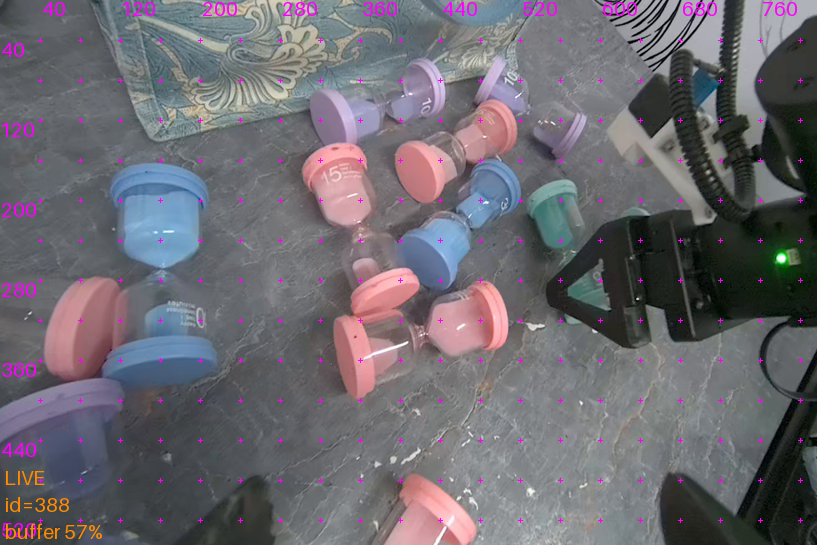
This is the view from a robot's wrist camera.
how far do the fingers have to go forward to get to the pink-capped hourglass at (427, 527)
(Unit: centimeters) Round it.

Approximately 6 cm

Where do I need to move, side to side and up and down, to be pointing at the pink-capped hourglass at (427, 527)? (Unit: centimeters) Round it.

Left 2 cm, down 11 cm

